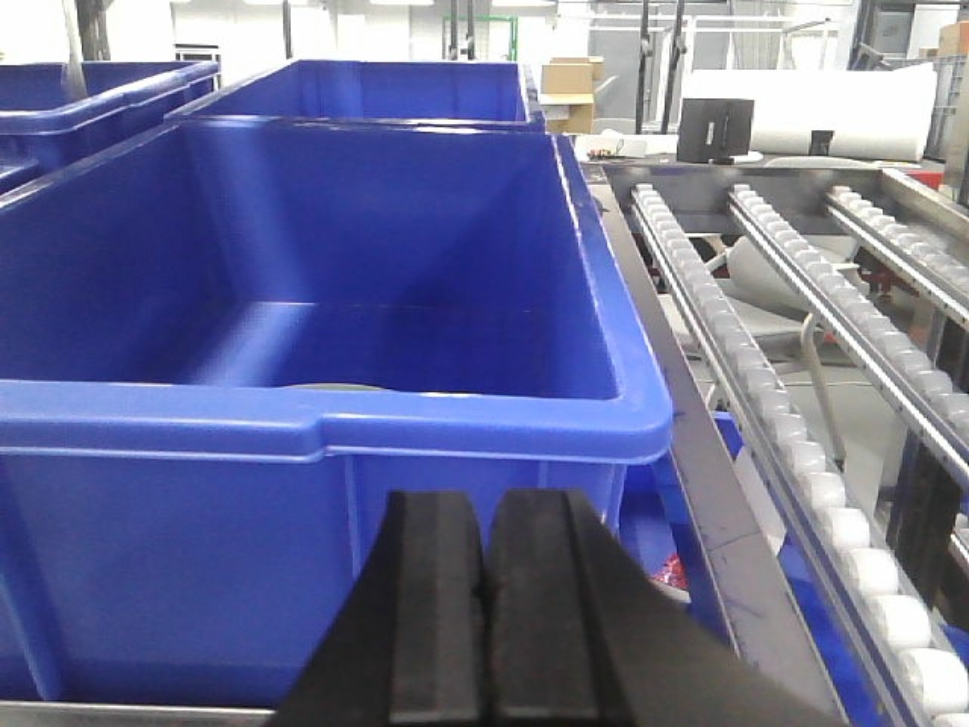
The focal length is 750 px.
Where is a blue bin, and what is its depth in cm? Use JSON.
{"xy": [442, 94], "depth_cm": 110.8}
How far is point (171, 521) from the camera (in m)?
0.273
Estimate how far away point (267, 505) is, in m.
0.267
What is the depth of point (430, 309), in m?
0.724
